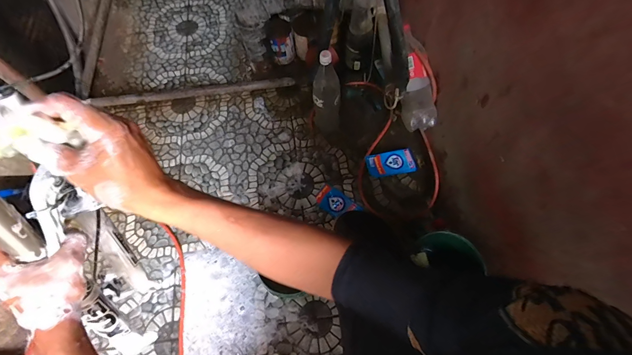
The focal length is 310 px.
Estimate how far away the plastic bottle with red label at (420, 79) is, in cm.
88.6
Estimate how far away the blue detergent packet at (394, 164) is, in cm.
101.4
